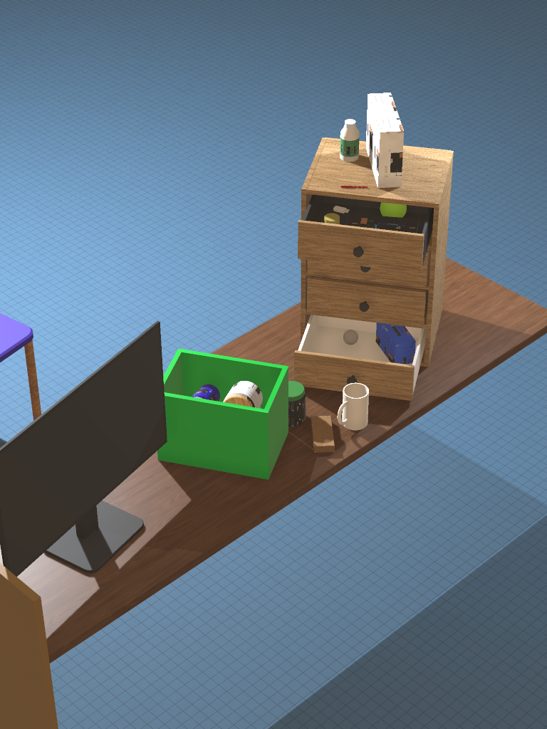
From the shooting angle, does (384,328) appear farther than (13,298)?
No

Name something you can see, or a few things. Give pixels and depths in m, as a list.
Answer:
- box (396, 343): 4.403 m
- bottle (349, 142): 4.290 m

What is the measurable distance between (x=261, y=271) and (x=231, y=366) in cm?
191.2

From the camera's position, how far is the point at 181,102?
23.347 feet

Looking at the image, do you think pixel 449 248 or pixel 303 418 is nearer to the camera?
pixel 303 418

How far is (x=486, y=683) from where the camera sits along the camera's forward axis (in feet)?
14.39

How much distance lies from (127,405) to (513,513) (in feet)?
5.23

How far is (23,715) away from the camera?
12.538 feet

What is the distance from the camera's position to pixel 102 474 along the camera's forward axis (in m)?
3.85

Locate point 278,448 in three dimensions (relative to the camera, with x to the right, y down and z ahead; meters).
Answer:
(0.012, 0.218, 4.146)

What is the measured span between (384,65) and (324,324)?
3.10 meters

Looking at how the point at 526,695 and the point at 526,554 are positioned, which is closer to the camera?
the point at 526,695

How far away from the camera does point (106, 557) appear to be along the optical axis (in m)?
3.85

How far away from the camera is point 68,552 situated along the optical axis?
12.689ft

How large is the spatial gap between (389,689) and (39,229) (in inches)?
105.57

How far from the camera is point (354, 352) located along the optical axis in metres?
4.50

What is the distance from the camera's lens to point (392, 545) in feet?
15.83

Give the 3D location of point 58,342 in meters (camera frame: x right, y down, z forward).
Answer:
(-0.768, -0.077, 5.668)
